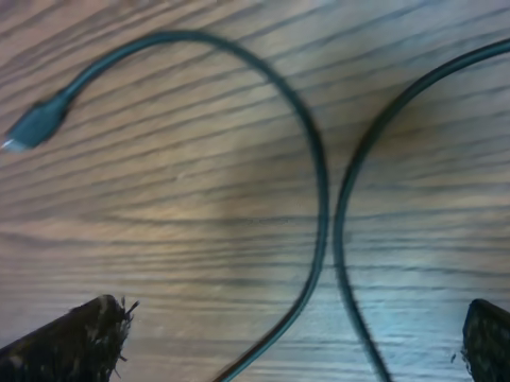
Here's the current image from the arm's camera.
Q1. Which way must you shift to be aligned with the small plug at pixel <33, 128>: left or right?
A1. left

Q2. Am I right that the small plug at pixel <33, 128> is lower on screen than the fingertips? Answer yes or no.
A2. no

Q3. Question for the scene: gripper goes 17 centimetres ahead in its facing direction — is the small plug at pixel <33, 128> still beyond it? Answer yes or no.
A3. no

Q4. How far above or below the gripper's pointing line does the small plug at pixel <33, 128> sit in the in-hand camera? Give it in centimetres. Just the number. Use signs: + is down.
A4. -3.0

